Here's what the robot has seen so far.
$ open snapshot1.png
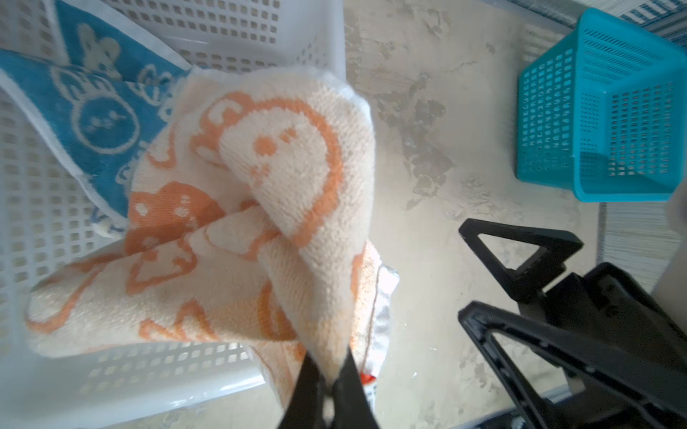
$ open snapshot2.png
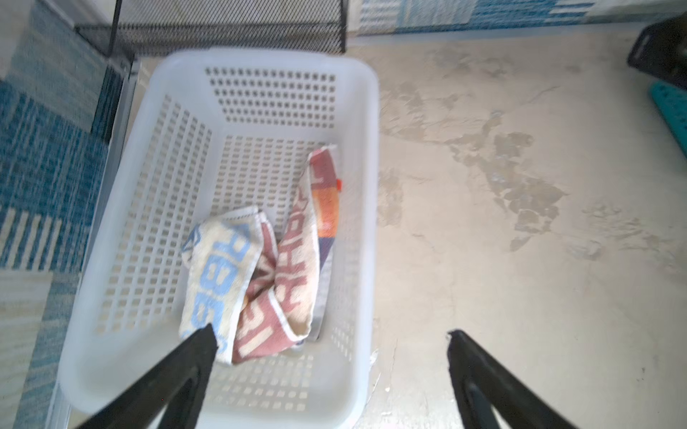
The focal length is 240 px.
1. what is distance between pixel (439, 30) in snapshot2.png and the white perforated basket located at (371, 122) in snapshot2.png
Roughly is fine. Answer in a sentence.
The white perforated basket located at (371, 122) in snapshot2.png lies at a distance from pixel (439, 30) in snapshot2.png of about 33 cm.
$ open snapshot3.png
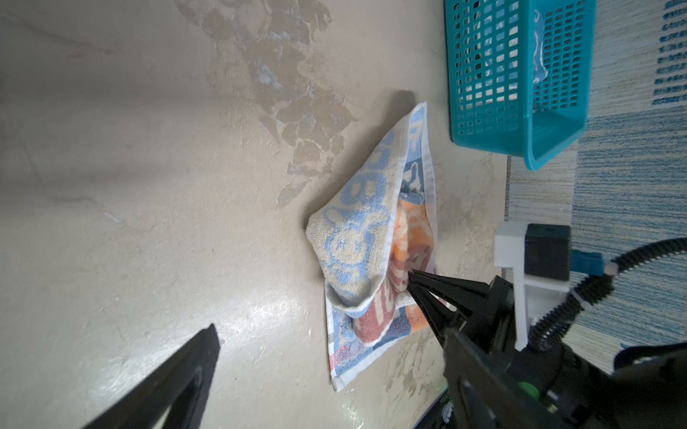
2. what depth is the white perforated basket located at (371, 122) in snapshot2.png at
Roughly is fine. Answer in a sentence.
Looking through the camera, the white perforated basket located at (371, 122) in snapshot2.png is about 26 cm away.
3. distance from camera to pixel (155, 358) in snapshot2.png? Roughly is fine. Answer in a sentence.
Pixel (155, 358) in snapshot2.png has a depth from the camera of 25 cm.
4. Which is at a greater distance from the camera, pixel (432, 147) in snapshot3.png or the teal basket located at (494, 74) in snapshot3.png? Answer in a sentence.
Looking at pixel (432, 147) in snapshot3.png and the teal basket located at (494, 74) in snapshot3.png, the one further back is pixel (432, 147) in snapshot3.png.
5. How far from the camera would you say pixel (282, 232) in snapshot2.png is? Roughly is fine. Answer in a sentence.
Relative to the camera, pixel (282, 232) in snapshot2.png sits at a depth of 33 cm.
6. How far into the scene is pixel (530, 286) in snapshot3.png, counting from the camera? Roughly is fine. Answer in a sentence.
The z-distance from the camera to pixel (530, 286) in snapshot3.png is 19 cm.
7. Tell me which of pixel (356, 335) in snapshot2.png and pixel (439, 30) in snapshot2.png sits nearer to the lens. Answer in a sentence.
For pixel (356, 335) in snapshot2.png versus pixel (439, 30) in snapshot2.png, closer to the camera is pixel (356, 335) in snapshot2.png.
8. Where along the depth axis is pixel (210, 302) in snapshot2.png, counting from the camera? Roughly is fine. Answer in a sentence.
The z-distance from the camera to pixel (210, 302) in snapshot2.png is 25 cm.
